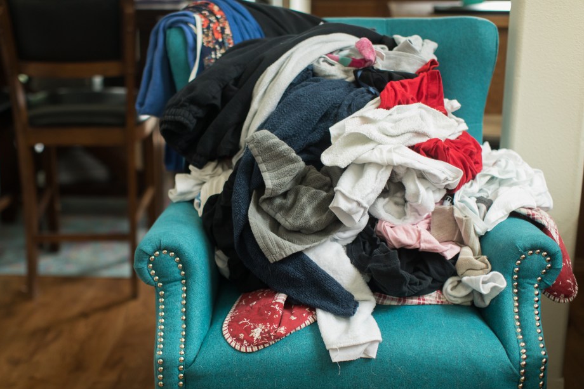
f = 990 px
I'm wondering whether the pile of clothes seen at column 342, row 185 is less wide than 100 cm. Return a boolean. True
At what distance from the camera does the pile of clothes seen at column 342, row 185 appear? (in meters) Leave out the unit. 1.703
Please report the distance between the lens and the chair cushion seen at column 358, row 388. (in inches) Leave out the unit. 64.5
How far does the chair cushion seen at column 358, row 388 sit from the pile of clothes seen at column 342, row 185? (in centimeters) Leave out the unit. 34.6
